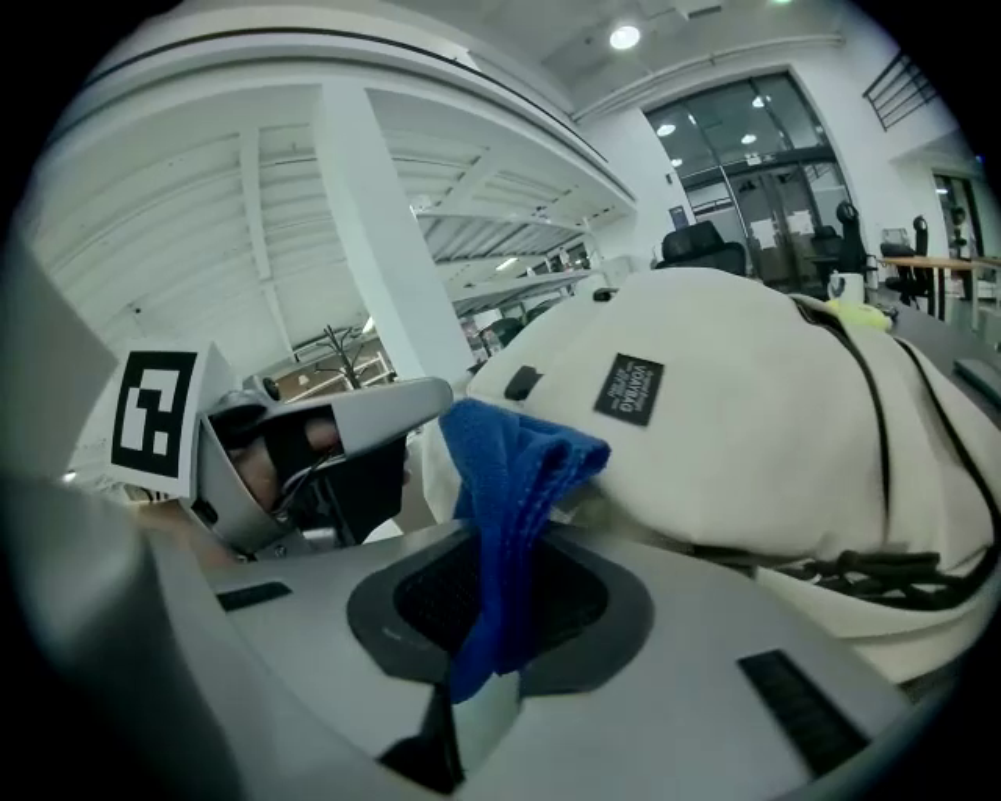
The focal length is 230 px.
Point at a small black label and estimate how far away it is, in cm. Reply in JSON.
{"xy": [631, 387], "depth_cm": 12.2}
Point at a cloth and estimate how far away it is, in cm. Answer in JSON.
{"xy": [509, 470], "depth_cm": 9.6}
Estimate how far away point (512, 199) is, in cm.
264.7
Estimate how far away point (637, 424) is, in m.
0.111
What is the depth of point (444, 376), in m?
0.780
